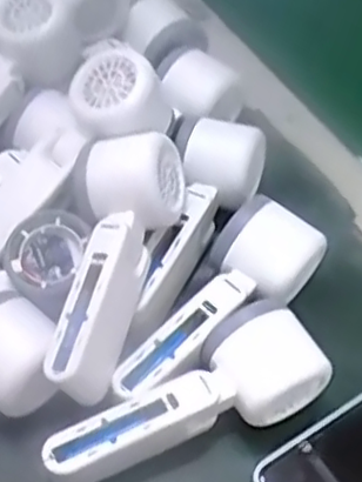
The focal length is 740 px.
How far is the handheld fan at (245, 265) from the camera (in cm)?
44.1
